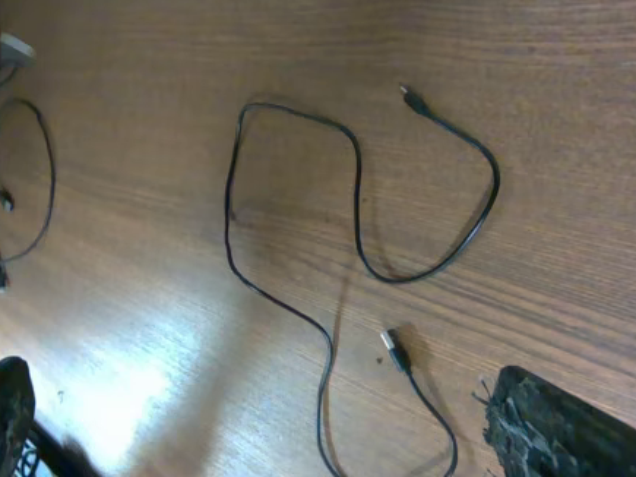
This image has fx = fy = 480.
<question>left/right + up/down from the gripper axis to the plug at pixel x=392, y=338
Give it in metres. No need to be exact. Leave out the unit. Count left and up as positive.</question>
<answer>-0.09, -0.15</answer>
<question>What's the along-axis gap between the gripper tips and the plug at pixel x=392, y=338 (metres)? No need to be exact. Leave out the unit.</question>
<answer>0.19</answer>
